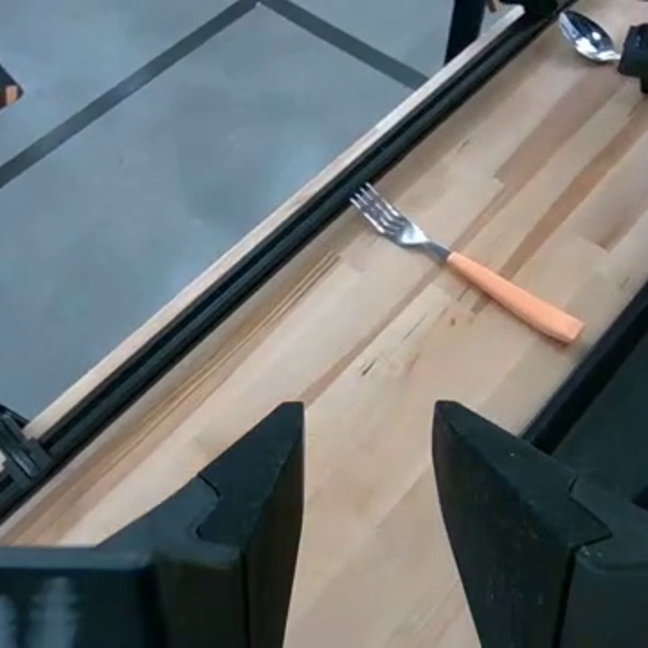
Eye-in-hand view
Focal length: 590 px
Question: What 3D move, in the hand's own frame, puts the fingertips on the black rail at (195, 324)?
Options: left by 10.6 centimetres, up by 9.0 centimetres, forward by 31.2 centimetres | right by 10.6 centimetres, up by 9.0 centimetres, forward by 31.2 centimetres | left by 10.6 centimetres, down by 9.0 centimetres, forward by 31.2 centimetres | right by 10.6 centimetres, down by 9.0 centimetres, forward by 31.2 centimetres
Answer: left by 10.6 centimetres, down by 9.0 centimetres, forward by 31.2 centimetres

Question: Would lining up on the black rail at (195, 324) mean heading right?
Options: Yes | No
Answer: No

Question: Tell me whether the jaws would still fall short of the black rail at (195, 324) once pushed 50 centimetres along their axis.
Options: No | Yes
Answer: No

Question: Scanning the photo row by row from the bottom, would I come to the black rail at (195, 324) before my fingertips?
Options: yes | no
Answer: no

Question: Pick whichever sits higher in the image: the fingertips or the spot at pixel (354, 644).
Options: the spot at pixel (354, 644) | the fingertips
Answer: the fingertips

